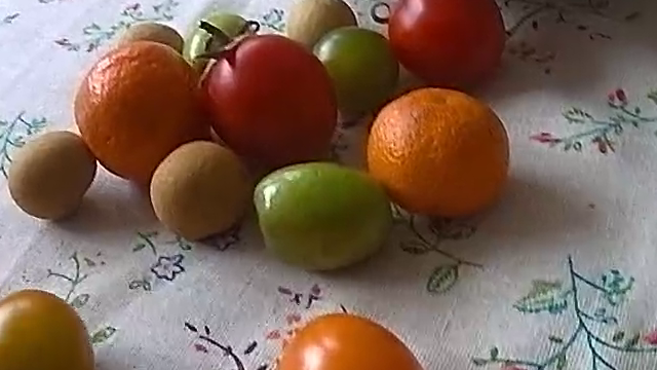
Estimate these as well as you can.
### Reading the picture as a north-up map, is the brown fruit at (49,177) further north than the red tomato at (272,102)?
no

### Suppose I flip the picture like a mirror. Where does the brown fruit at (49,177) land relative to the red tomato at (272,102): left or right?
right

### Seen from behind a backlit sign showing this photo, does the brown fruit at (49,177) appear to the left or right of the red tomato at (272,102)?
right

